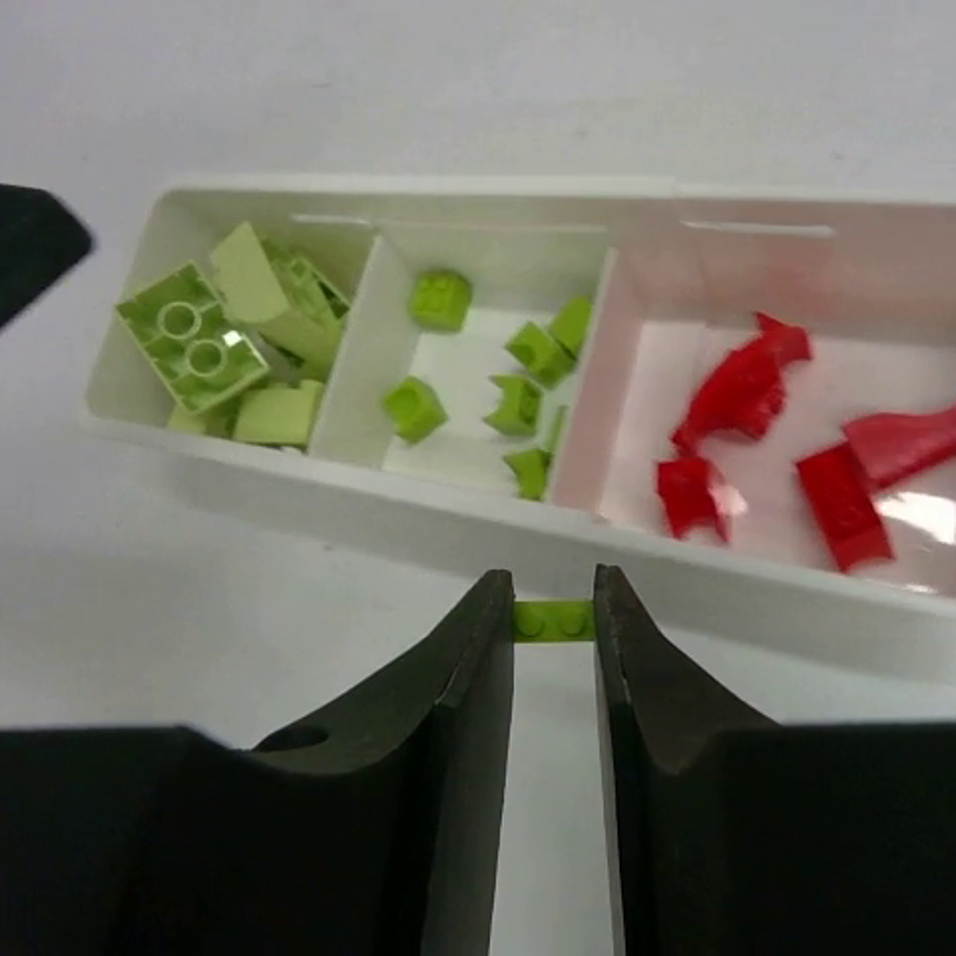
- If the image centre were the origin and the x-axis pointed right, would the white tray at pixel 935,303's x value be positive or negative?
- Positive
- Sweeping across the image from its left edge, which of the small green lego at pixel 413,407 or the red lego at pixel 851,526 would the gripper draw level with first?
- The small green lego
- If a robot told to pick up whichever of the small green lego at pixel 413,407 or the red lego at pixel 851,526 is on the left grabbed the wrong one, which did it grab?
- The red lego
